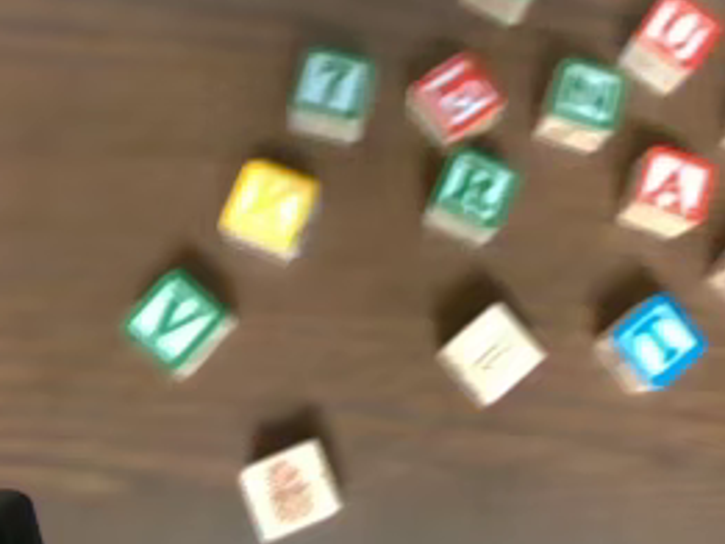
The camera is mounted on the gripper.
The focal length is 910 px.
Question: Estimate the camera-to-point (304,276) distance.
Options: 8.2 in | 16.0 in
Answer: 16.0 in

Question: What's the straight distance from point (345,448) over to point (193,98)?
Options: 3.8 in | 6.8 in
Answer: 6.8 in

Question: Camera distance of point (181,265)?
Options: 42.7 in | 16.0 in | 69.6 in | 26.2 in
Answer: 16.0 in

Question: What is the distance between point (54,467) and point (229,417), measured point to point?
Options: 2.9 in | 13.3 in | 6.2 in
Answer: 2.9 in

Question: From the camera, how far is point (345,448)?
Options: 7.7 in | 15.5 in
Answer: 15.5 in

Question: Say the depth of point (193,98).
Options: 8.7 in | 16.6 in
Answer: 16.6 in

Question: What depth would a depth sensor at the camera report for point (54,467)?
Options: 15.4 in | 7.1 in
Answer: 15.4 in

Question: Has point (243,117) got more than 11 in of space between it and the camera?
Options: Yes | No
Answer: Yes

